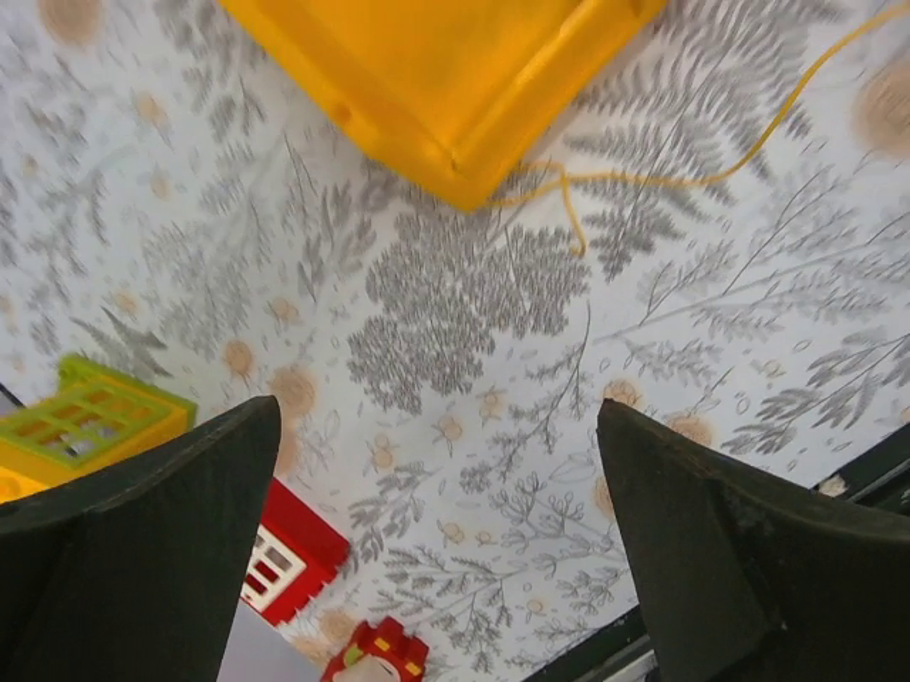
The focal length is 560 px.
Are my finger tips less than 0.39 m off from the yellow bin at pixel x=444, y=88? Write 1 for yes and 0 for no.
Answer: 1
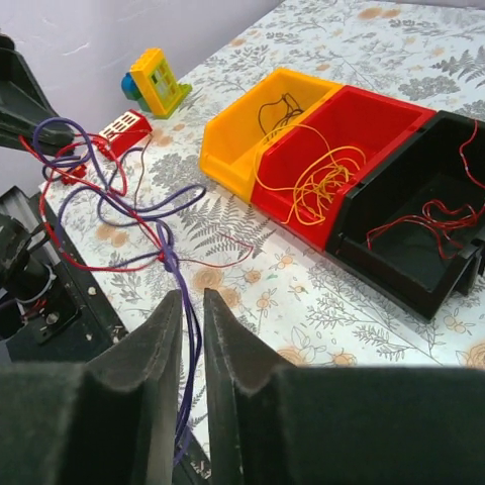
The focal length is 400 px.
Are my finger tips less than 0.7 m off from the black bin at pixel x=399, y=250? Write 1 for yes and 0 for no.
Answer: 1
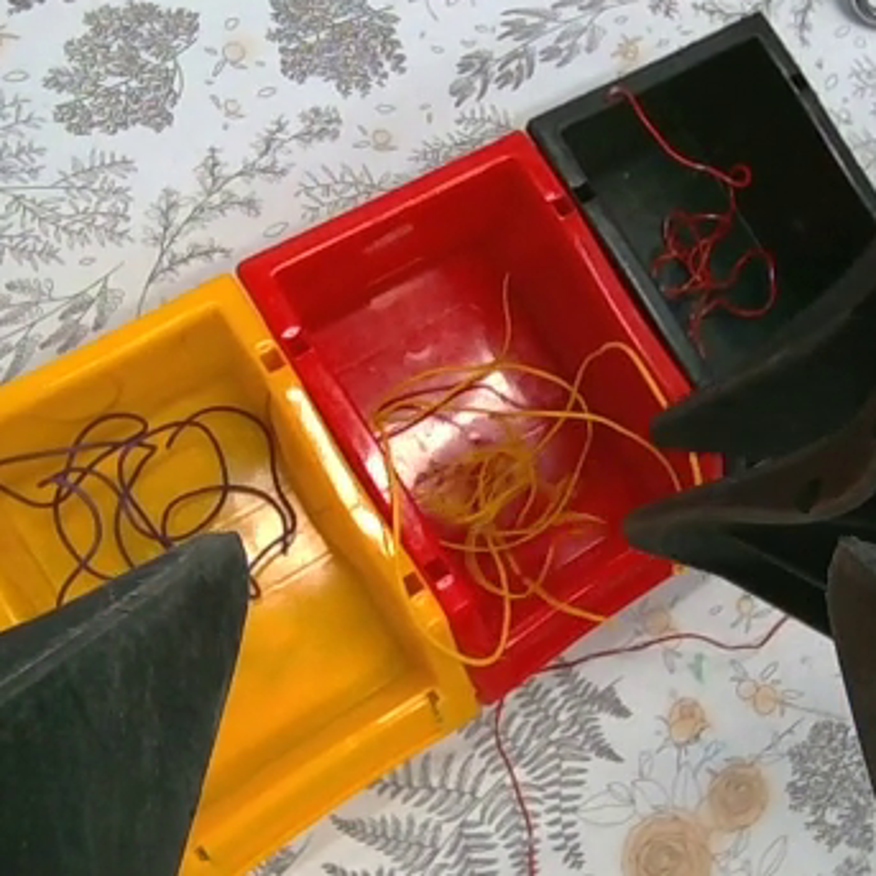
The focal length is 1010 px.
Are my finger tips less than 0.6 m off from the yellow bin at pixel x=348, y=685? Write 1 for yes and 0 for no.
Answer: 1
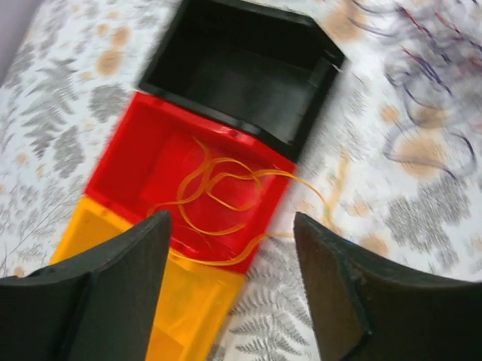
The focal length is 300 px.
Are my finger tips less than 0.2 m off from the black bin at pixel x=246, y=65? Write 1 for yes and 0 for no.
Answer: 0
